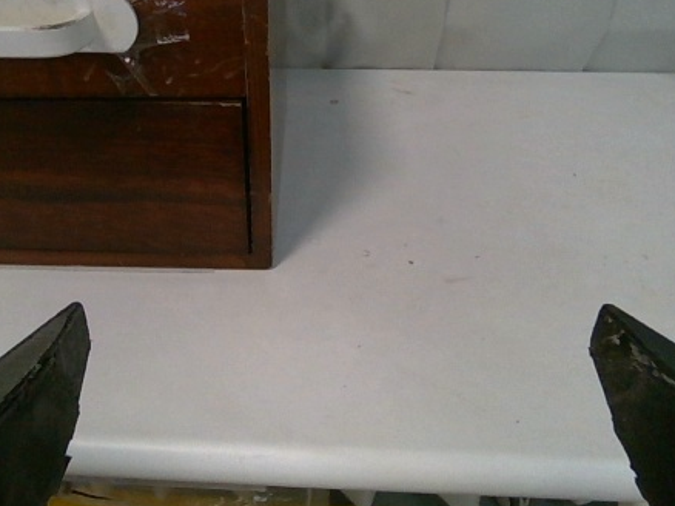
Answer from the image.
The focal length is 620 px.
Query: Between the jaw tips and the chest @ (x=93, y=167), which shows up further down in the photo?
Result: In the photo, the jaw tips appear further down.
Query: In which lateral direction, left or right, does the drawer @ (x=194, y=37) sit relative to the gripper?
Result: That's left.
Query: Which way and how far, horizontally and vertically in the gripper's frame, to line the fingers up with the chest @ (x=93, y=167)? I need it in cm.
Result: The alignment correction needed for the chest @ (x=93, y=167) in the gripper frame is 11.4 cm to the left and 9.9 cm down.
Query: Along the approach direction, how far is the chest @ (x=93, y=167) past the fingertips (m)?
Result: Approx. 0.232 m.
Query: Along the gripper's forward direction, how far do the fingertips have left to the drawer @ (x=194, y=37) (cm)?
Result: Close to 22.7 cm.
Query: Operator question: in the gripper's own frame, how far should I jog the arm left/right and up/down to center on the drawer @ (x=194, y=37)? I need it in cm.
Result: You'd move 5.0 cm to the left and 2.2 cm down.
